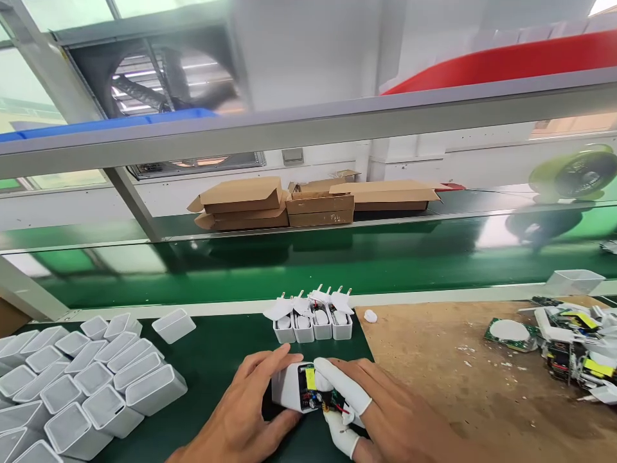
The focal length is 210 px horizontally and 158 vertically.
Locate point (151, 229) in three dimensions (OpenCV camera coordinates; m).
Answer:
(-0.626, -0.010, 0.780)

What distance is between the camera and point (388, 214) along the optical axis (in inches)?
37.89

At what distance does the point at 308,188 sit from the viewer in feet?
5.723

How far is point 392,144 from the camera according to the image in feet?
5.637

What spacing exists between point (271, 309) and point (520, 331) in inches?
14.79

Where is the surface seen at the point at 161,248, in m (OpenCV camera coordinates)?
(-0.671, 0.106, 0.900)

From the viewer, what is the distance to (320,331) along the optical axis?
1.192 feet

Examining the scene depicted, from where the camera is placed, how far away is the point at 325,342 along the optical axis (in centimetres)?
38.9

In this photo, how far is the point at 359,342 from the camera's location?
379 mm

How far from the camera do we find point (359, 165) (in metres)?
2.032

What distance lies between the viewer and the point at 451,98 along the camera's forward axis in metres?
0.270

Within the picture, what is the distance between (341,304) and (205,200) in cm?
61.9

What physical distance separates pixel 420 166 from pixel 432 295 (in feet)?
5.898

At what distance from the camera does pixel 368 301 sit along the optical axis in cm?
46.0

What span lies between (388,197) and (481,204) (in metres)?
0.491

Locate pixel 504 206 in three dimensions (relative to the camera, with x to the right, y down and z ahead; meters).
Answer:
(0.847, -0.147, 1.050)
